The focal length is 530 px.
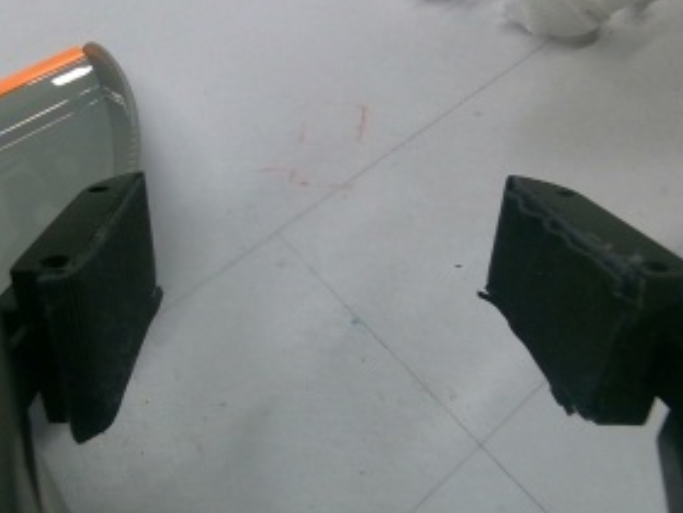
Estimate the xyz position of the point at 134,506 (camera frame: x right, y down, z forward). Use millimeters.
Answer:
(-56, 68, 138)

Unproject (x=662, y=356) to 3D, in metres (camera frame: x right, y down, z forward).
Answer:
(0.047, 0.015, 0.082)

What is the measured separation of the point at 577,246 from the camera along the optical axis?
9.0 centimetres

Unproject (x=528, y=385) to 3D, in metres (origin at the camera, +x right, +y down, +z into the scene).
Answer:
(0.054, 0.038, 0.160)

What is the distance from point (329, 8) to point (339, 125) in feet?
0.241

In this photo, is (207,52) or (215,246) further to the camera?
(207,52)

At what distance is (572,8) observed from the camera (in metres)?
0.234

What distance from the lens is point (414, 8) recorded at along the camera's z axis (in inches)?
9.70

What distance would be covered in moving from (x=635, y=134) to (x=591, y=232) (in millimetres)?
143

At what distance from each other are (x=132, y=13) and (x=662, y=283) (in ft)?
0.831

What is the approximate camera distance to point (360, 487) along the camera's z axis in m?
0.143

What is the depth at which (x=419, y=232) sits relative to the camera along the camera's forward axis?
186 millimetres

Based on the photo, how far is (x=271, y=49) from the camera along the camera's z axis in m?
0.233

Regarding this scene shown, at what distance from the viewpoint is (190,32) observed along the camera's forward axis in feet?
0.783

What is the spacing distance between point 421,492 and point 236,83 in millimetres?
171

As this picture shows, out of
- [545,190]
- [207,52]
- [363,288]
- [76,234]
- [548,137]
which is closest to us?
[76,234]

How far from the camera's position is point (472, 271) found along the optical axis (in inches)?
7.03

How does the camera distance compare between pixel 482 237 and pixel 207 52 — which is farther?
pixel 207 52

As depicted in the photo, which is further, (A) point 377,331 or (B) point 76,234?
(A) point 377,331

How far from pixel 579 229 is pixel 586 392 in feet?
0.087

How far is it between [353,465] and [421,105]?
5.52 inches

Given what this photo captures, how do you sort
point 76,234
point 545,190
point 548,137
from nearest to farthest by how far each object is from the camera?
point 76,234 → point 545,190 → point 548,137

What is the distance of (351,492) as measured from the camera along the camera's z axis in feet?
0.468
